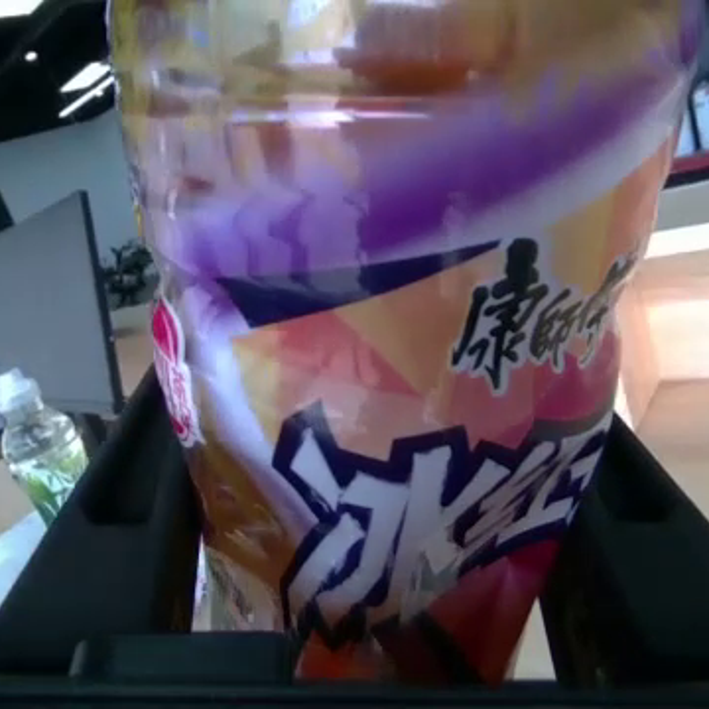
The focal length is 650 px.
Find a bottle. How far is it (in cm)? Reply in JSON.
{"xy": [42, 446], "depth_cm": 58.1}
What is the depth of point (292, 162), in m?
0.058
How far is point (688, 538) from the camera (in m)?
0.077
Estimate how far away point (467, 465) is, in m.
0.071
